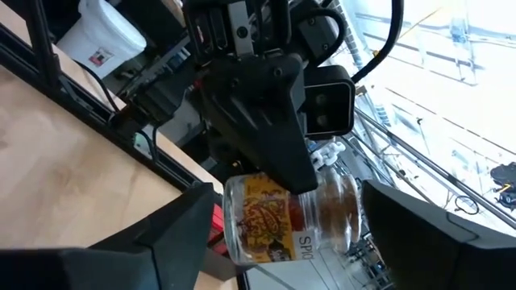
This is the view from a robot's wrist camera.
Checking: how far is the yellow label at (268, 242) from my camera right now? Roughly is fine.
4 in.

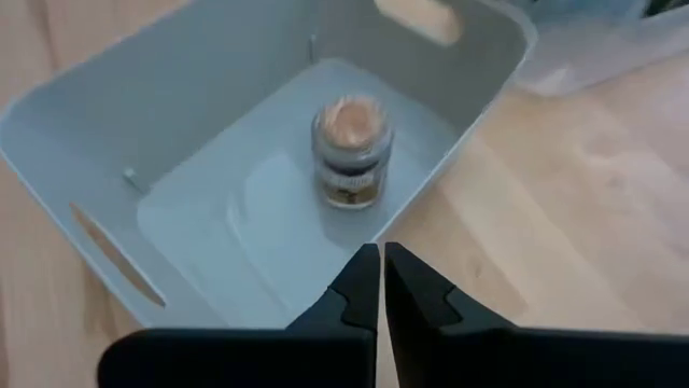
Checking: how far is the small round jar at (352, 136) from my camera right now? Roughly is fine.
6 in.

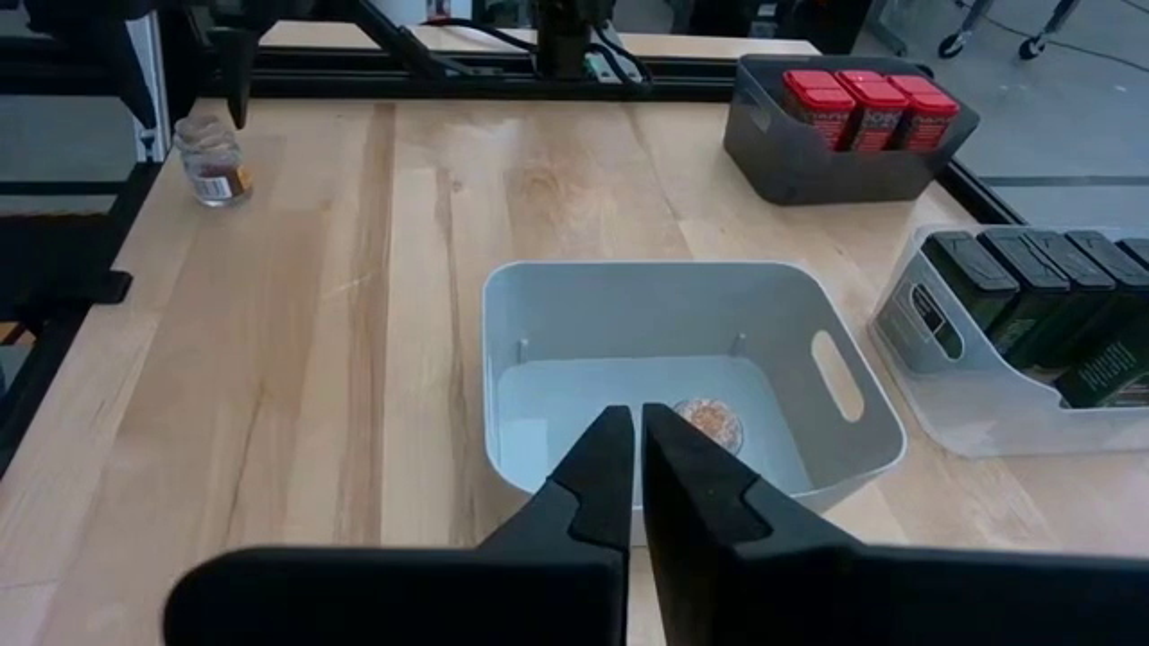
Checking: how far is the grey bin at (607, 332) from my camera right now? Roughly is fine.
15 in.

